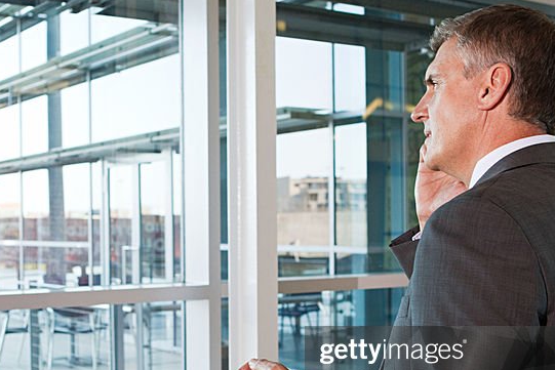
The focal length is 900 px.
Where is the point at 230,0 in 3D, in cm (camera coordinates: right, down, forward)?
(-14, -52, 259)

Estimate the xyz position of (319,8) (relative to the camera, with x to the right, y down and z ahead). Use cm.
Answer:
(14, -60, 311)

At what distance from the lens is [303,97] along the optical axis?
304cm

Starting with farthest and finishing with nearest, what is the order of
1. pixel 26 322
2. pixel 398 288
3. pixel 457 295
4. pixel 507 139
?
pixel 398 288 → pixel 26 322 → pixel 507 139 → pixel 457 295

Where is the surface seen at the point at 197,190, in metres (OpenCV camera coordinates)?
(-0.24, 0.02, 2.69)

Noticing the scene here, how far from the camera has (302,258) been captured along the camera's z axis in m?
3.01

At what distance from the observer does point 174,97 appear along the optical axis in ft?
9.05

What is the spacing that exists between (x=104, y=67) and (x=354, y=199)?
1025 mm

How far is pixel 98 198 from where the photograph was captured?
2635 mm

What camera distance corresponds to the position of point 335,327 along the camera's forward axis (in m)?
3.06

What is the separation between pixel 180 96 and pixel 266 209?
49cm

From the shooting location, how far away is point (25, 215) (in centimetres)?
253

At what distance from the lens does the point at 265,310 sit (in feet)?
8.24

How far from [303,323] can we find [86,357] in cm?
74

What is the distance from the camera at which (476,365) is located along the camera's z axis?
116 centimetres

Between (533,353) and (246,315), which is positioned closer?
(533,353)

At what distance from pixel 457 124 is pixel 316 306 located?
1669 mm

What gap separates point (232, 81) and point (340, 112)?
0.65 m

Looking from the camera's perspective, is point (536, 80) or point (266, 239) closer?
point (536, 80)

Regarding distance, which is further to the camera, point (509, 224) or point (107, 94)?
point (107, 94)

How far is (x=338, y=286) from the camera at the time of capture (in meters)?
3.02

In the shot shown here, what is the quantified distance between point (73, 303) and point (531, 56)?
1489 mm

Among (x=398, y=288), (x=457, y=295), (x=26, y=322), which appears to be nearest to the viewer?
(x=457, y=295)
